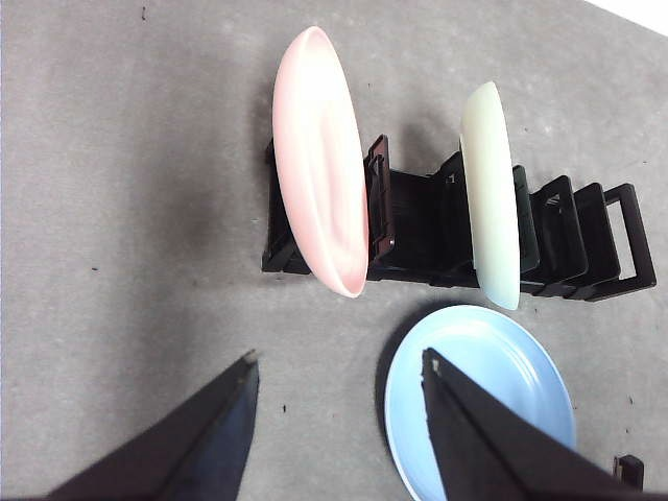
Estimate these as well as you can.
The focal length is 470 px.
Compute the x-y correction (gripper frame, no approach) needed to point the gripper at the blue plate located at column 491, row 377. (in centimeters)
Right by 14.2 centimeters; down by 20.2 centimeters.
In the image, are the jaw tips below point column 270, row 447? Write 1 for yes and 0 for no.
0.
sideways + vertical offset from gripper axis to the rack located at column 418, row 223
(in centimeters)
Right by 7.5 centimeters; down by 6.9 centimeters.
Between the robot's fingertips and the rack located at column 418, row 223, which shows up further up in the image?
The rack located at column 418, row 223.
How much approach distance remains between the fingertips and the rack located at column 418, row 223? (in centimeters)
34.7 centimeters.
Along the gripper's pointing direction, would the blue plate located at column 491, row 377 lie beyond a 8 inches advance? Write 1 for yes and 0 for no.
1
